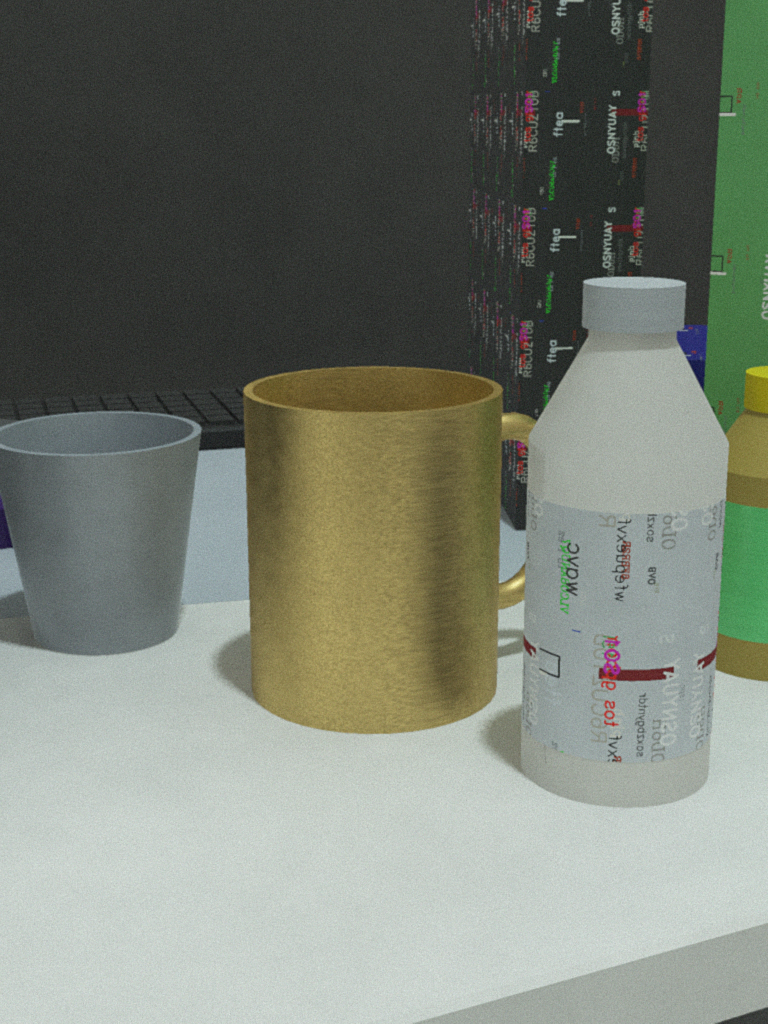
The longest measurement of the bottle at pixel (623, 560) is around 16.0 centimetres.
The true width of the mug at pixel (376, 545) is 8.8 centimetres.
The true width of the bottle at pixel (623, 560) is 5.9 centimetres.
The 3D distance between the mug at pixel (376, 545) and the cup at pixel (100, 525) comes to 12.5 centimetres.
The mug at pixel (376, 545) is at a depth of 47.9 centimetres.
